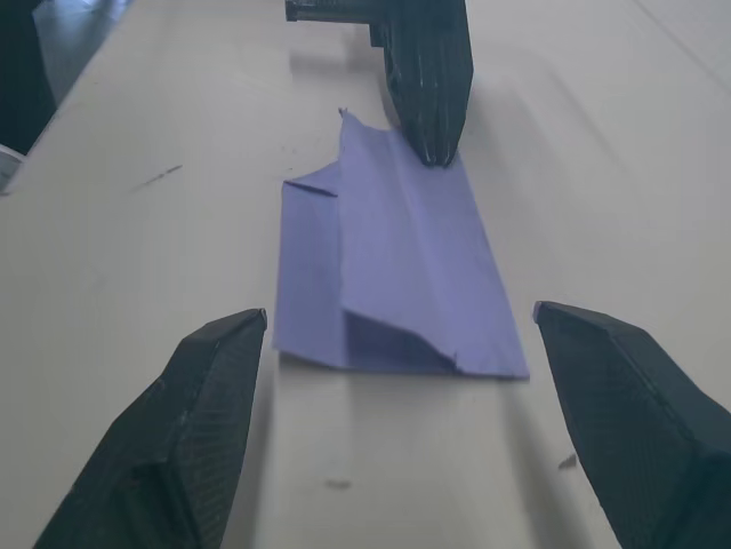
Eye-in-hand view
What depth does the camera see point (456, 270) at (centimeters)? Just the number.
15.0
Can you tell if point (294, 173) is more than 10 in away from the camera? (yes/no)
No.
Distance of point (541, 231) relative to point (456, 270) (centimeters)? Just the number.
4.8
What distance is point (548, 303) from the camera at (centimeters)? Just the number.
10.2
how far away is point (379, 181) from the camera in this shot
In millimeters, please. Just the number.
169
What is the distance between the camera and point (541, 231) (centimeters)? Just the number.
17.5
